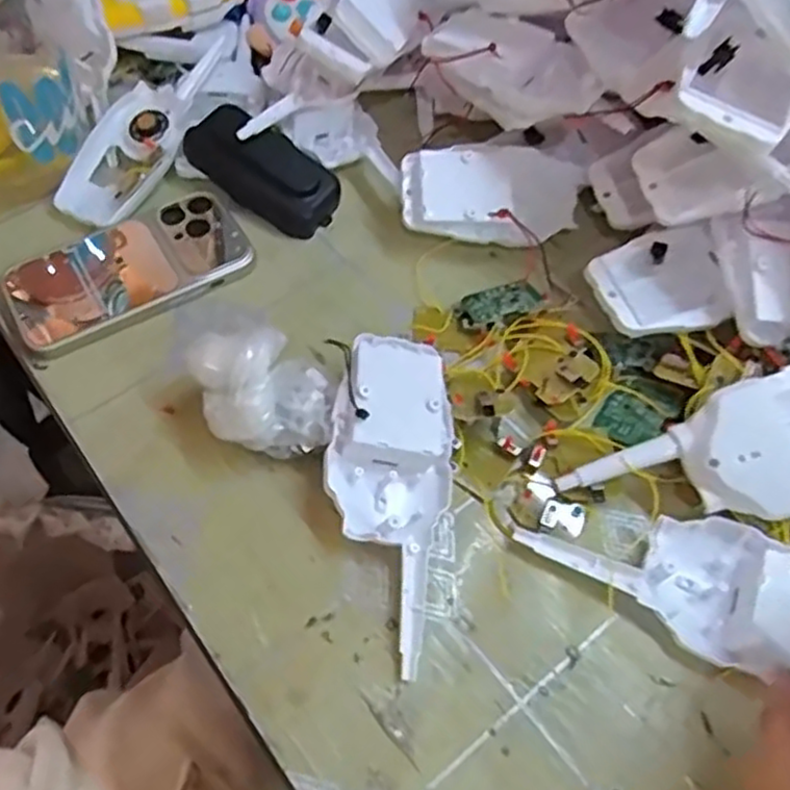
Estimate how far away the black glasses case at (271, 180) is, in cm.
47.0
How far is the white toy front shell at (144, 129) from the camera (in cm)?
48.8
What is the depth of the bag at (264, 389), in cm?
37.2
